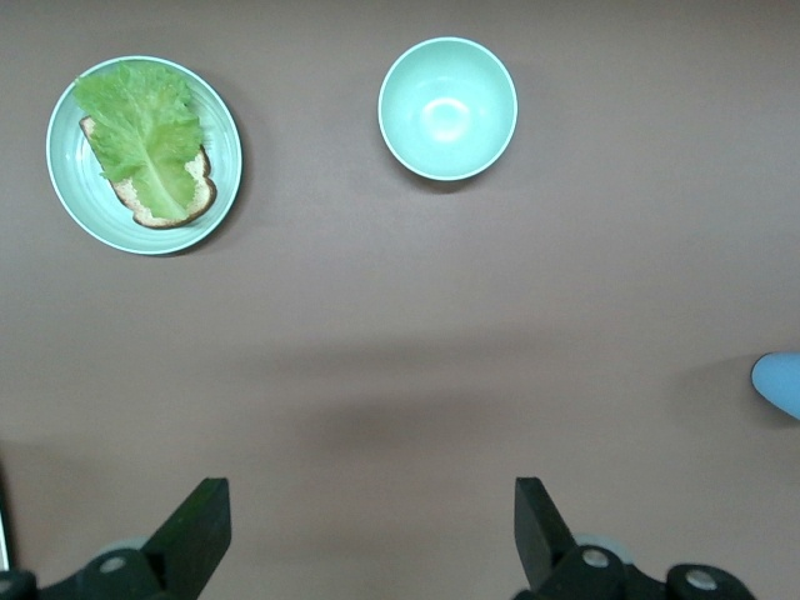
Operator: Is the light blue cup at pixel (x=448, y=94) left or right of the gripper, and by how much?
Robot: 56 millimeters to the right.
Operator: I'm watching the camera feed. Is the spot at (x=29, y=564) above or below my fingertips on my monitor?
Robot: Below.
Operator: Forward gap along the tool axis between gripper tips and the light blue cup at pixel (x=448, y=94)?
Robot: Around 364 millimeters.
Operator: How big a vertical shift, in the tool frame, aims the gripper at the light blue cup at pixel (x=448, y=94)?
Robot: 252 millimeters up.
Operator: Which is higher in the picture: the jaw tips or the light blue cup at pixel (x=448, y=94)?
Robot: The light blue cup at pixel (x=448, y=94).
